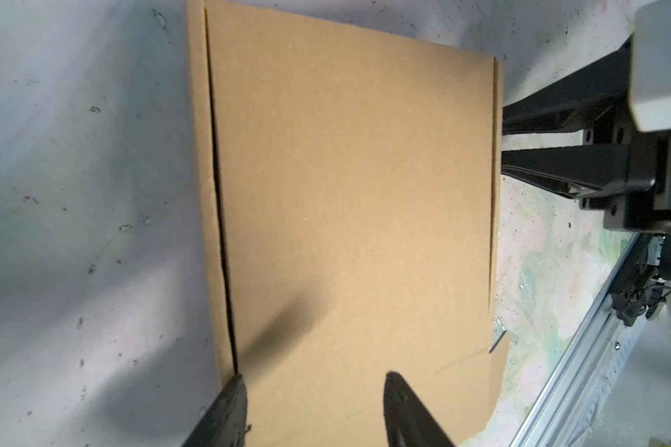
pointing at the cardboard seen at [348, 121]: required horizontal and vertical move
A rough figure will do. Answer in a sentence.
Centering the claw on the cardboard seen at [348, 121] means moving it 1 cm right and 7 cm up.

